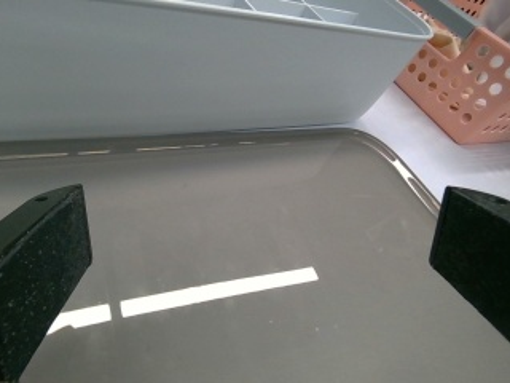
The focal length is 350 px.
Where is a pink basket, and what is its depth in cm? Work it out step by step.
Pixel: (488, 93)
Endpoints: (478, 27), (478, 142)
Apparent span = 142 - 27 = 115 px
Physical span ~ 9.9 cm
Distance from the camera = focal length * physical span / apparent span = 350 * 9.9 / 115 = 30.1 cm
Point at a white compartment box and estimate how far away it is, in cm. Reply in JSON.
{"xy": [11, 69], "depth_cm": 12.8}
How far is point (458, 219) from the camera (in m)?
0.083
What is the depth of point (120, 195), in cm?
16.1
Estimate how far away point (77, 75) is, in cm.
14.1
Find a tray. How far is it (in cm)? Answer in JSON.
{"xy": [223, 206], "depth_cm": 17.6}
